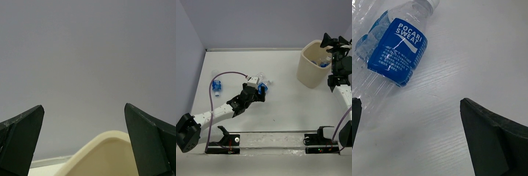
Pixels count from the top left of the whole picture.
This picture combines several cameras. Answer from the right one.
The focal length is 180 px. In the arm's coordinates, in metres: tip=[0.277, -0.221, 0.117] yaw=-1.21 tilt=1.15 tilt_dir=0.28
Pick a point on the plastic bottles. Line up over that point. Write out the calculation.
Plastic bottles: pixel (393, 56)
Where the gripper would land: (400, 111)
Error right in the picture ≈ -0.013 m
Error up in the picture ≈ 0.052 m
Picture right, in the arm's axes = (cos(yaw), sin(yaw)) = (cos(-1.21), sin(-1.21)) = (0.353, -0.936)
Picture up, in the arm's axes = (-sin(yaw), cos(yaw)) = (0.936, 0.353)
Move = error right · picture right + error up · picture up = -0.013 · (0.353, -0.936) + 0.052 · (0.936, 0.353) = (0.044, 0.031) m
New position = tip + move = (0.277, -0.221) + (0.044, 0.031) = (0.321, -0.190) m
Distance to move = √(0.044² + 0.031²) = 0.054 m
Lined up before moving (within 0.02 m)? 0.054 ≥ 0.02, so no
